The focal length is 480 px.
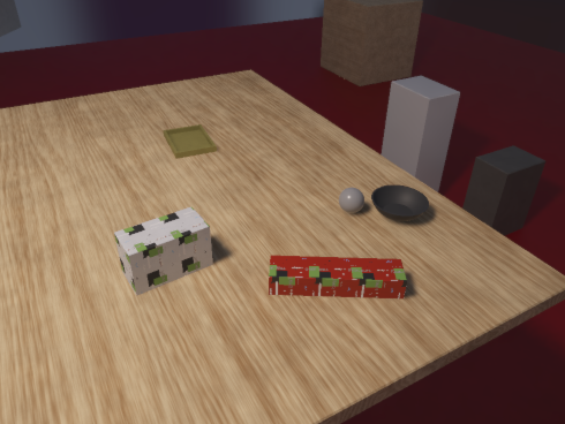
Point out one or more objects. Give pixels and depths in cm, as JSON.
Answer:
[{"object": "tray", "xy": [189, 141], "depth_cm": 111.0}, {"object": "bowl", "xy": [399, 202], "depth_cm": 90.6}, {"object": "box", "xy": [337, 277], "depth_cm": 68.9}, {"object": "ball", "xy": [351, 199], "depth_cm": 85.3}]

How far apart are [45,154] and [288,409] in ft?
2.63

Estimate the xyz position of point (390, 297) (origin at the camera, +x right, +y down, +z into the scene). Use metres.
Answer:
(0.157, 0.125, 0.704)

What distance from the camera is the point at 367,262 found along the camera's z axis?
71.7cm

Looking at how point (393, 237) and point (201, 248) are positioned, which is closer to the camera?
point (201, 248)

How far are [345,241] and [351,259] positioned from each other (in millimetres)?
96

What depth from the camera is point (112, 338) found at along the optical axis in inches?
25.18

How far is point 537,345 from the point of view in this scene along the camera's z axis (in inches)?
67.38

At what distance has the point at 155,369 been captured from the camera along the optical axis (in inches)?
23.66

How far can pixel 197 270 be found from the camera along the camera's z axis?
0.75 metres

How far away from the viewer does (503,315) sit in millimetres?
682

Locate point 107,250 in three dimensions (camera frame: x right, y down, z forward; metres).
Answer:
(-0.284, 0.063, 0.786)

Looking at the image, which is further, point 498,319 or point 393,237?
point 393,237

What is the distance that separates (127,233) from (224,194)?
0.27 m

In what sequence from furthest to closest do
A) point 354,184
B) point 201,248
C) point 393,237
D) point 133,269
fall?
point 354,184 → point 393,237 → point 201,248 → point 133,269

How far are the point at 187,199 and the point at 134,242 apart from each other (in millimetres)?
241

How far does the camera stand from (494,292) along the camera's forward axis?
0.72m

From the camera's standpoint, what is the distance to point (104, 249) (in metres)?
0.79
